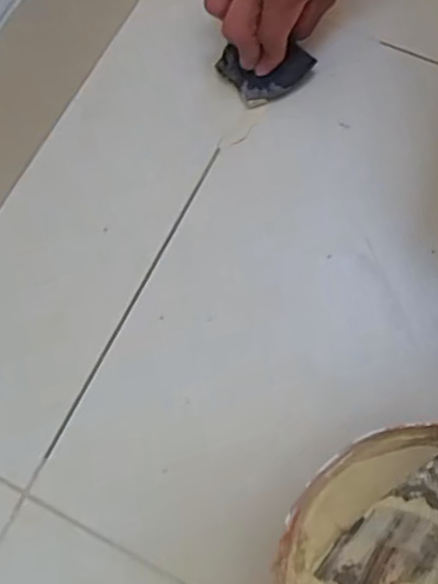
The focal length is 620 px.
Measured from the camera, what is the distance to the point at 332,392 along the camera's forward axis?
42.1cm

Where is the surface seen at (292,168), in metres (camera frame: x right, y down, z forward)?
(0.056, -0.096, 0.465)

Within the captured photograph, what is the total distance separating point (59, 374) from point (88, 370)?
19 millimetres

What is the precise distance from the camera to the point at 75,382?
460 millimetres

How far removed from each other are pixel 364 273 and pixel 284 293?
2.32 inches

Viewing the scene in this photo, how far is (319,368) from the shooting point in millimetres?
428

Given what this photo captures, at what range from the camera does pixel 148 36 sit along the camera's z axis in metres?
0.50

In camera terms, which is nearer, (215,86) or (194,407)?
(194,407)

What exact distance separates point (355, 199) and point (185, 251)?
0.429 feet

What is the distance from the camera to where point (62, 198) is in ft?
1.60

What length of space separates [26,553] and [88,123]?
0.981 ft

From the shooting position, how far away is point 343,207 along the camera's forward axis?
450mm

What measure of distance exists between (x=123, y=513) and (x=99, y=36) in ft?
1.24

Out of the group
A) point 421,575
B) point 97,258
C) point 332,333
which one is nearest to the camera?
point 421,575

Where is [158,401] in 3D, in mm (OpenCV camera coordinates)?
(-37, 69, 448)

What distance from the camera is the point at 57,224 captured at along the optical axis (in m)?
0.48

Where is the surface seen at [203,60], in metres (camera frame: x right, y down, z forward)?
(-0.014, -0.192, 0.498)

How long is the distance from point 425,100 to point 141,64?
232 millimetres

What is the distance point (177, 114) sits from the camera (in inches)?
19.47

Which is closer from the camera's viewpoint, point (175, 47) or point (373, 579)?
point (373, 579)

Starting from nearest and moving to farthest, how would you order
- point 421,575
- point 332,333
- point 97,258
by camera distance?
1. point 421,575
2. point 332,333
3. point 97,258

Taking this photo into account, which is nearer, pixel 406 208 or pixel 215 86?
pixel 406 208

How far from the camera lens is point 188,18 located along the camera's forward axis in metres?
0.50
